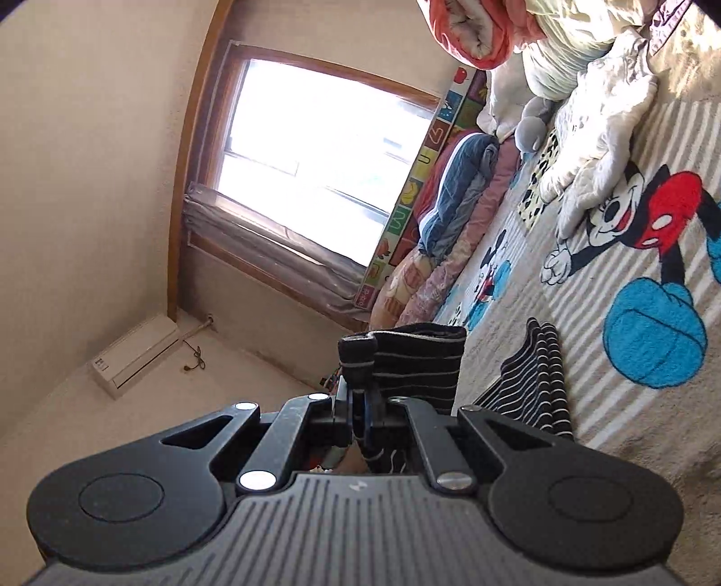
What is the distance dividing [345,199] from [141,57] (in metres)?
1.534

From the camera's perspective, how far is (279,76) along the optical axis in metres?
1.652

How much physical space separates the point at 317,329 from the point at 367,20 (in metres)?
2.038

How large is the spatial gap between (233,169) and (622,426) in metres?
2.378

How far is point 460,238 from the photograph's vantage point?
4.078 feet

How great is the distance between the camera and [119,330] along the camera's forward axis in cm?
219.1

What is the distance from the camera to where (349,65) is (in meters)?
1.491

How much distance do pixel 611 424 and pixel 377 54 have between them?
1.875m

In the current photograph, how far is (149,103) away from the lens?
57.35 inches

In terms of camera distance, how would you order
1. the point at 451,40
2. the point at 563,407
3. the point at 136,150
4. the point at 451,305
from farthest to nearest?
the point at 136,150 > the point at 451,305 > the point at 451,40 > the point at 563,407

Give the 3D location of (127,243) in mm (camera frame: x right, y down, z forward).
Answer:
(-1587, -420, 1919)

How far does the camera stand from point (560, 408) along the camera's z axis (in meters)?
0.228

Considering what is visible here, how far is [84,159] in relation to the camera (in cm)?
126.1

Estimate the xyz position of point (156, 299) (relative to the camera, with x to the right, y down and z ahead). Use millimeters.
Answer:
(-1687, -42, 2487)

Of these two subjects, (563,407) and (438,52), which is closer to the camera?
(563,407)

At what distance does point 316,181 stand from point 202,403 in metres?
1.723

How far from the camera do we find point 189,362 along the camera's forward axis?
2431mm

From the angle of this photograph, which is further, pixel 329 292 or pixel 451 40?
pixel 329 292

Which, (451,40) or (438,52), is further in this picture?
(438,52)

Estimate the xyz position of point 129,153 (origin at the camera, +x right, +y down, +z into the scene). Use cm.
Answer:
(-137.9, -91.5, 154.5)

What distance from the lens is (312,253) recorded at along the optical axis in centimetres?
200.2

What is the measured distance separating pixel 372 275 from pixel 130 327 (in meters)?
2.005

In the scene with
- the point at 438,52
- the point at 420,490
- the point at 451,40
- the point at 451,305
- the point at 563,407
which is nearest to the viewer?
the point at 420,490
